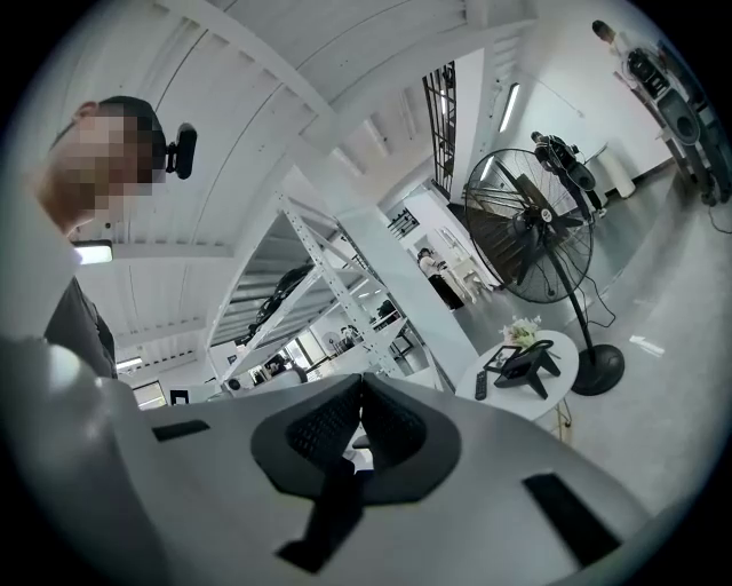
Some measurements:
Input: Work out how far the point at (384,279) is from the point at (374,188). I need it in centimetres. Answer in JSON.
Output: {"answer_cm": 602.6}
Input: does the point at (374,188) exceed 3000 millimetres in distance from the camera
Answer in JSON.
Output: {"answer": true}
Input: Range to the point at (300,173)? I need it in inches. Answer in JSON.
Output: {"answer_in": 55.3}
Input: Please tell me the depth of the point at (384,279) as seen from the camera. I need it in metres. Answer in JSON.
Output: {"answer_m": 1.077}
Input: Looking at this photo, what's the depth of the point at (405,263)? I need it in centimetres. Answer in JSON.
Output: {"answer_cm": 104.8}
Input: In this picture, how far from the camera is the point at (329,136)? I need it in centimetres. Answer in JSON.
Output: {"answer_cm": 124.7}
